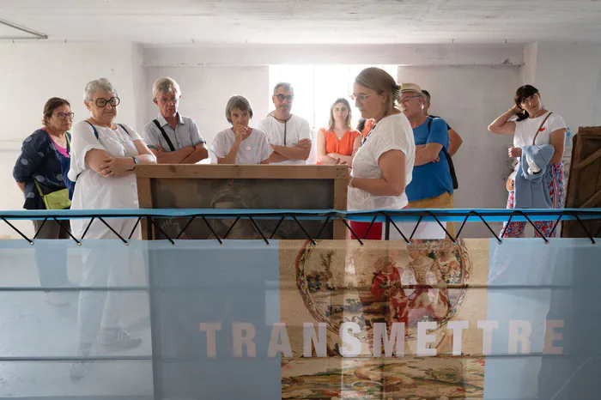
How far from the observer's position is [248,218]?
1403 millimetres

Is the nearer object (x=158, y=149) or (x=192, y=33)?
(x=158, y=149)

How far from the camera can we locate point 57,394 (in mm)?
1387

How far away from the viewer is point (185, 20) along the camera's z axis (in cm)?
430

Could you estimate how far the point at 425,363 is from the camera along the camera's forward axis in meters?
1.38

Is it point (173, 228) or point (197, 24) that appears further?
point (197, 24)

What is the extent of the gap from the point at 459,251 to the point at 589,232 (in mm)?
512

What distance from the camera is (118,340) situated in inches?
53.0

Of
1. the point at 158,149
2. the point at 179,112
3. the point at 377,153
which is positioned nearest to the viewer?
the point at 377,153

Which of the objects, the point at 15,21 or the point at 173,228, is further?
the point at 15,21

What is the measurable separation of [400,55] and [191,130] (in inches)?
150

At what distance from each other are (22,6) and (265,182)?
3640mm

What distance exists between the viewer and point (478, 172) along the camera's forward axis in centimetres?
610

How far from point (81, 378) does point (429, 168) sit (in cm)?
200

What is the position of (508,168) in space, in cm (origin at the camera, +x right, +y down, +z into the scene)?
(290, -44, 606)

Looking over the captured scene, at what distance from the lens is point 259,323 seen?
53.6 inches

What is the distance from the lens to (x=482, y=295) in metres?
1.36

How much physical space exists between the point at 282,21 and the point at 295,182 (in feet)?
11.4

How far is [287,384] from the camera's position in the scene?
4.55 feet

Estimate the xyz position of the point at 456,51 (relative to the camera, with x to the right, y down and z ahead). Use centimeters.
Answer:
(209, -199, 585)

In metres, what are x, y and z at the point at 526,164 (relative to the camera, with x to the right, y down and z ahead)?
(1.74, -0.27, 3.35)

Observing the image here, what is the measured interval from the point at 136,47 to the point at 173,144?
3.34 meters

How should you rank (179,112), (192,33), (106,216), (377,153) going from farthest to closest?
(179,112)
(192,33)
(377,153)
(106,216)
